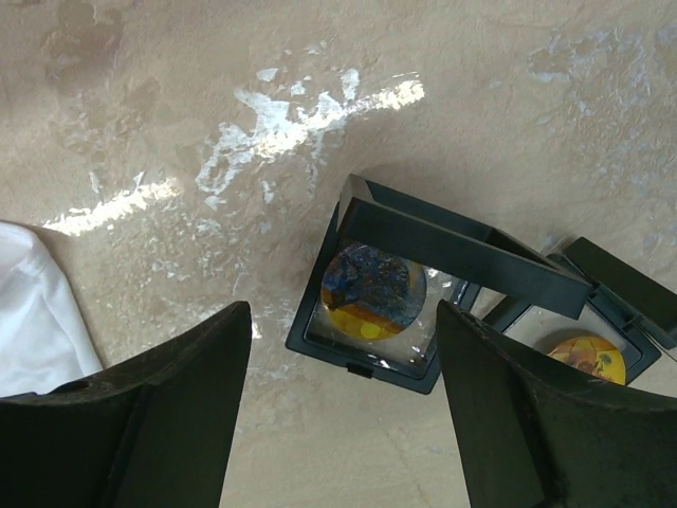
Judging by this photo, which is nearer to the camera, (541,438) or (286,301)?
(541,438)

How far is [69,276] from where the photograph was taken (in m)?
0.182

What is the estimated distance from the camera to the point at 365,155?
0.559ft

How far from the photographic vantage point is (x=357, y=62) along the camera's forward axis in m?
0.162

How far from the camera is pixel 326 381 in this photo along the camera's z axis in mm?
197

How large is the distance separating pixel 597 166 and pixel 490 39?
0.069 metres

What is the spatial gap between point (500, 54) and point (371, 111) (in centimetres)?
5.5

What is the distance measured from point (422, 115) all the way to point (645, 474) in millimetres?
144

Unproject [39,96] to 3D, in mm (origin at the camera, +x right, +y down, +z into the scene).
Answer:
(-122, -65, 163)

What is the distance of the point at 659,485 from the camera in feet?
0.156

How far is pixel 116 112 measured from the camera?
16.5 centimetres

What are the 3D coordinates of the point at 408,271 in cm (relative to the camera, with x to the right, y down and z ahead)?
(2.5, 0.4, 17.0)

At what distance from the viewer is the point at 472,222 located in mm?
169

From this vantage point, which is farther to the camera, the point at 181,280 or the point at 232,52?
the point at 181,280

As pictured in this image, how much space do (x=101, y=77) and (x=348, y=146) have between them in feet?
0.332

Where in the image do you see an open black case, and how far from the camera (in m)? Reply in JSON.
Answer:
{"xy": [465, 249], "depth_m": 0.105}

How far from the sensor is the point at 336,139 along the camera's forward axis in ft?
0.554

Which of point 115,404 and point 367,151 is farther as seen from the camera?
point 367,151
